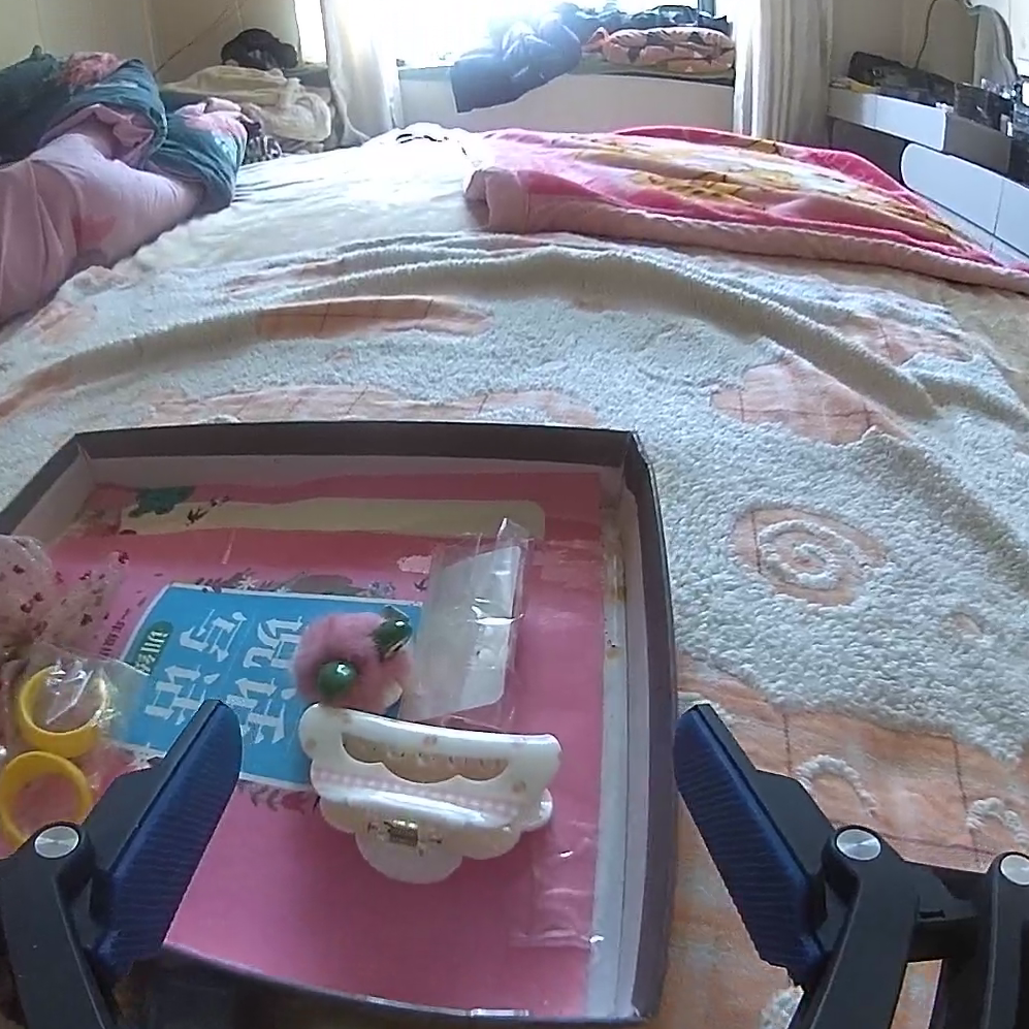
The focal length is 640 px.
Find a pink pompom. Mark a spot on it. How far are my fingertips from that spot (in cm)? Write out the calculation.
Where the fingertips would meet: at (460, 721), depth ≈ 12.9 cm
Pink pompom: at (339, 635), depth ≈ 19.6 cm
Ahead = object depth − fingertip depth = 19.6 − 12.9 = 6.7 cm
Right of the fingertips ≈ -3.8 cm
Down from the fingertips ≈ -0.9 cm
Distance = √(ahead² + right² + down²) = √(6.7² + (-3.8)² + (-0.9)²) = 7.8 cm
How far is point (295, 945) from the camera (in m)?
0.151
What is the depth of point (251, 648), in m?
0.232
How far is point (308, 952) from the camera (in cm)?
15.0
